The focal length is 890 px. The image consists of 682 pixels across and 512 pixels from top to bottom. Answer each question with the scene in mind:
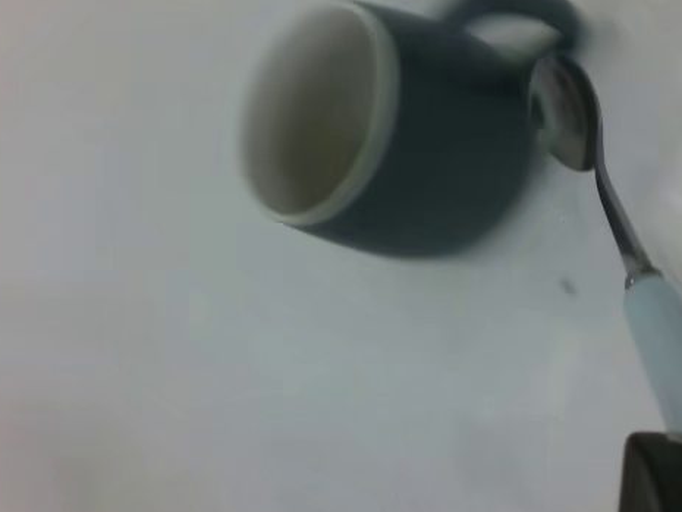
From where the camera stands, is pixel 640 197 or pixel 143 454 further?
pixel 143 454

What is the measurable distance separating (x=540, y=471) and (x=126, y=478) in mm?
281

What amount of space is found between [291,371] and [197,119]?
166 mm

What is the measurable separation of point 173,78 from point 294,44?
0.227m

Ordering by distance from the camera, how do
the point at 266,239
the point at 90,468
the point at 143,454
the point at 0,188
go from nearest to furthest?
the point at 266,239
the point at 143,454
the point at 90,468
the point at 0,188

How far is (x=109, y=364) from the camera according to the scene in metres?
0.545

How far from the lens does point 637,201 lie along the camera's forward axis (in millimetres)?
306

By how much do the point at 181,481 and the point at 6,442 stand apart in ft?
0.698

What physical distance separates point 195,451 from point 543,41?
0.280m

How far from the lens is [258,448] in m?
0.437

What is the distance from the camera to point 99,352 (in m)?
0.555

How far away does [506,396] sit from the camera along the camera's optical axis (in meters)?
0.336

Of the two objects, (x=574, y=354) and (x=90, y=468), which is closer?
(x=574, y=354)

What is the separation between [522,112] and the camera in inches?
12.70

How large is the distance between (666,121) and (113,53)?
39.2 cm

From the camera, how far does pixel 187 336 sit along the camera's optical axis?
0.491m

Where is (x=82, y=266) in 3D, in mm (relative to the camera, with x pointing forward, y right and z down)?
(582, -166, 7)

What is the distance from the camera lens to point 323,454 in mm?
405

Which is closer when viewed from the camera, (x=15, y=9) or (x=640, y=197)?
(x=640, y=197)

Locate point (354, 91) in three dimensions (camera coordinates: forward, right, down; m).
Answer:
(0.323, 0.005, -0.060)

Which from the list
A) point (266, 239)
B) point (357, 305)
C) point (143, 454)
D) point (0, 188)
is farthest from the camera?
point (0, 188)

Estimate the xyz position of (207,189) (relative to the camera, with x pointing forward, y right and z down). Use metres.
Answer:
(0.492, -0.073, -0.036)

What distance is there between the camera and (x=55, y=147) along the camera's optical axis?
0.630 meters
